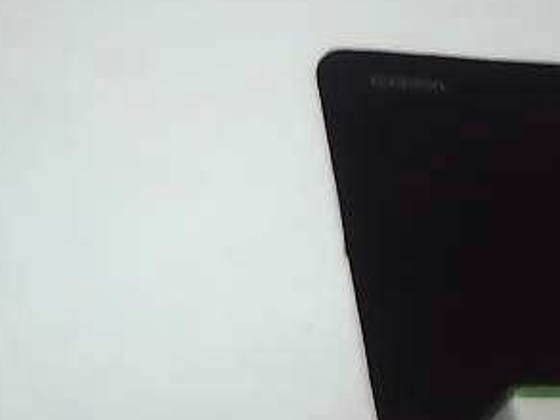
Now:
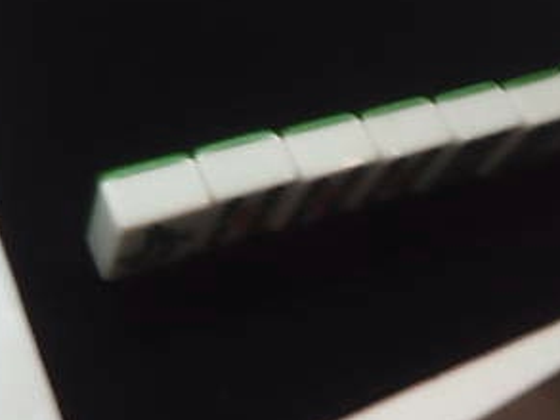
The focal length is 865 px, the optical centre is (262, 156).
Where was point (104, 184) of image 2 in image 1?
[515, 399]
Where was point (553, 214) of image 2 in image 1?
out of view
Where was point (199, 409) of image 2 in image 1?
out of view
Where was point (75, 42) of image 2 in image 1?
[473, 239]
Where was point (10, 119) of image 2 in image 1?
[403, 301]
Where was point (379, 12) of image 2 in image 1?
out of view
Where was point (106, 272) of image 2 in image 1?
out of view
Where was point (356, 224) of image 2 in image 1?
out of view
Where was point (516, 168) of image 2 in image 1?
out of view
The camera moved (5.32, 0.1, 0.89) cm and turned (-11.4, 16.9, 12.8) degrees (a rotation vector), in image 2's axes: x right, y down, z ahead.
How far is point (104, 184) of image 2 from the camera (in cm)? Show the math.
In image 1: (515, 399)
Lens distortion: small
Corrected for the turn = (515, 399) rotated by (11.4, -16.9, -12.8) degrees = (276, 185)
Shift in x = 276 - 104 = 172 px
Pixels from centre = 276 - 262 = 14 px
Depth = (focal length * move right - pixels from centre * move ahead) / shift = (865 * 5.32 - 14 * 0.89) / 172 = (4601.8 - 12.46) / 172 = 4589.34 / 172 = 26.7 cm
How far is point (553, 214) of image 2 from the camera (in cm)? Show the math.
In image 1: out of view, so can't triangulate
Estimated depth ≈ 37.2 cm
